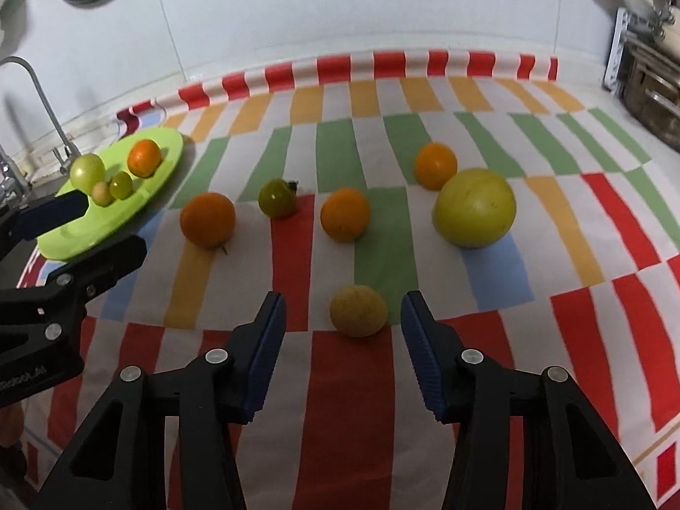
Question: I'm wondering whether the small yellow fruit at pixel <357, 310> is less wide than 7.1 cm. Yes or no?
Answer: Yes.

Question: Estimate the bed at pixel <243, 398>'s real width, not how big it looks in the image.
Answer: I can't see the bed here.

